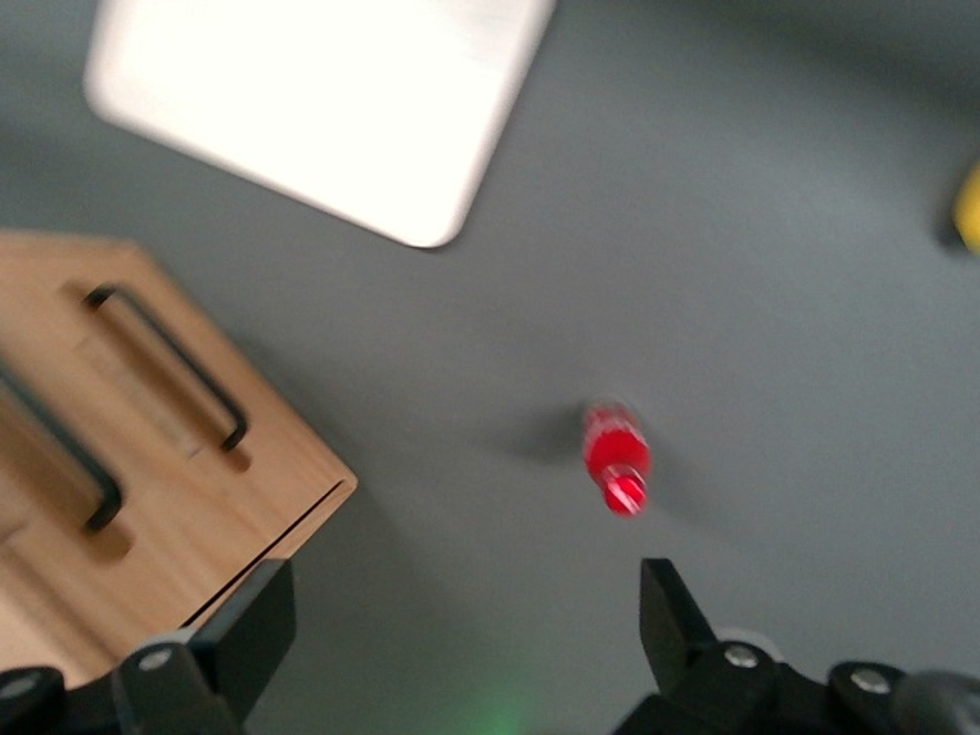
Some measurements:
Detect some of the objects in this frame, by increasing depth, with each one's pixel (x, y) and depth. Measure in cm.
1. wooden drawer box: [215, 473]; 46.3 cm
2. red bottle: [617, 455]; 46.9 cm
3. white tray: [386, 117]; 55.1 cm

